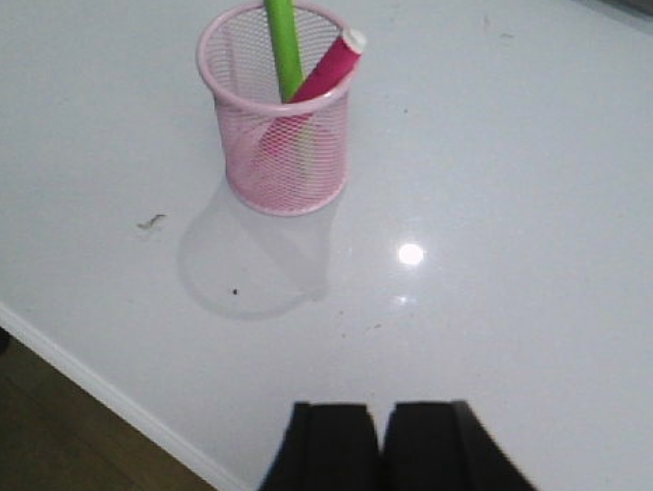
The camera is 37.1 cm above the tabletop.
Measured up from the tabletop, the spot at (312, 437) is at 26.7 cm.
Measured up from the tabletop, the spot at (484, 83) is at 0.0 cm.
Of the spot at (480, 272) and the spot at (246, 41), the spot at (480, 272) is lower.
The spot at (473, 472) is 27.5 cm above the tabletop.
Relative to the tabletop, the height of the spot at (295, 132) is 8.2 cm.
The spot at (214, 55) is 9.0 cm above the tabletop.
